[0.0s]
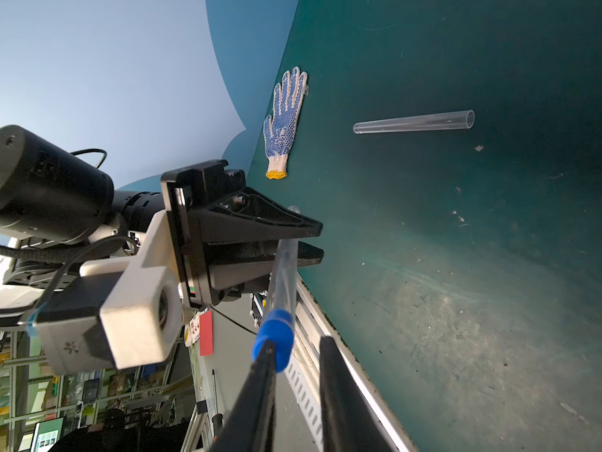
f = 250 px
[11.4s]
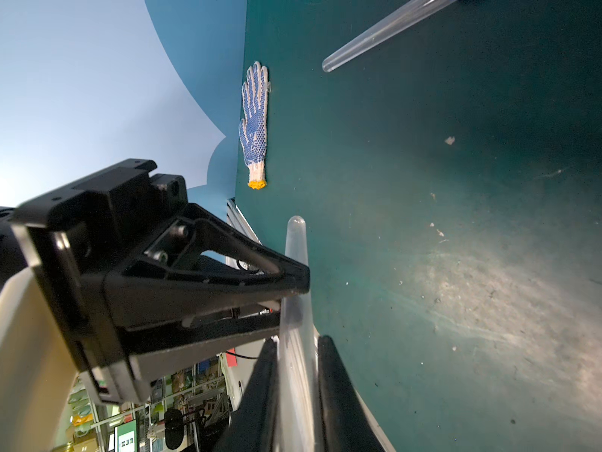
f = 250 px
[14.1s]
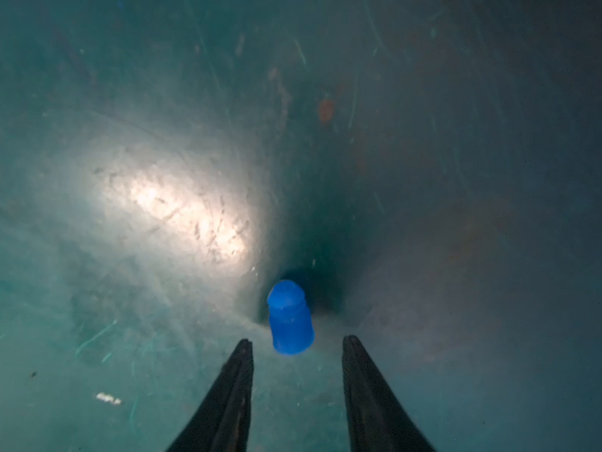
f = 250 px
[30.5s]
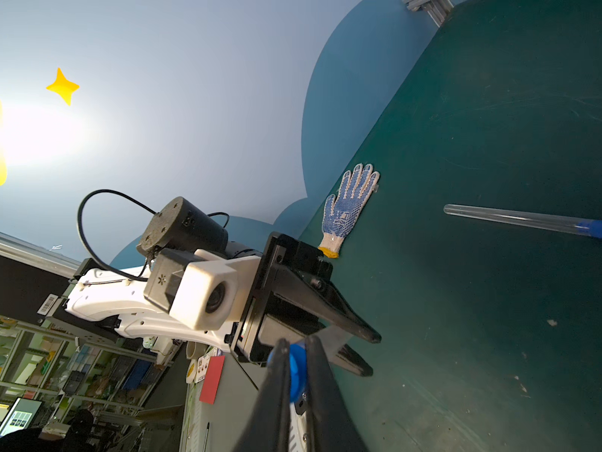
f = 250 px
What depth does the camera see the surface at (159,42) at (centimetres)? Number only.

44.4

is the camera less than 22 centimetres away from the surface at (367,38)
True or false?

false

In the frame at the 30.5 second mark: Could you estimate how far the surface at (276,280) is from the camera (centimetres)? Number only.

18.5

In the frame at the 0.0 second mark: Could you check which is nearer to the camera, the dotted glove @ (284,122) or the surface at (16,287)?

surface at (16,287)

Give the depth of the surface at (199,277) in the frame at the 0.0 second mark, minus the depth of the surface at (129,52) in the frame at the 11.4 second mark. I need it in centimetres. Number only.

-24.7

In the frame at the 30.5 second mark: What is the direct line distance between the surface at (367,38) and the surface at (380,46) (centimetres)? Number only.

3.6

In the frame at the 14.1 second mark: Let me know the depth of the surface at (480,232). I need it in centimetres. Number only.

9.3

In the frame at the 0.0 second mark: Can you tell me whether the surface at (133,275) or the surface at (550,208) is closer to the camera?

surface at (133,275)

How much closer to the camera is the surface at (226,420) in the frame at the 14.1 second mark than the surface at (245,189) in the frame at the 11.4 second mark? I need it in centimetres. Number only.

47.4

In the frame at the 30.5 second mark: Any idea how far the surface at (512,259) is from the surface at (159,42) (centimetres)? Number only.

62.4

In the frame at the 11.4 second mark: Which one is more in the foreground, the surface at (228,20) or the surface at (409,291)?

surface at (409,291)

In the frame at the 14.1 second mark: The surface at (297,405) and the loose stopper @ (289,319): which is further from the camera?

surface at (297,405)

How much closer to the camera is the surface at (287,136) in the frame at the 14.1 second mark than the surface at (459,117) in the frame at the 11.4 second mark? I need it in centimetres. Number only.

8.8

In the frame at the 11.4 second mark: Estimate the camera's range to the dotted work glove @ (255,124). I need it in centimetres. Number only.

45.3

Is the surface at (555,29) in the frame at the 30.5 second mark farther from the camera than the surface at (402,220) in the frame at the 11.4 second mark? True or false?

true

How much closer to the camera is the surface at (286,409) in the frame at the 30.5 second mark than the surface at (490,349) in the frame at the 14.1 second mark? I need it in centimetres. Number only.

4.3

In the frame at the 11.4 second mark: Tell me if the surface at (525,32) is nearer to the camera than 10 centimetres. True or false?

false

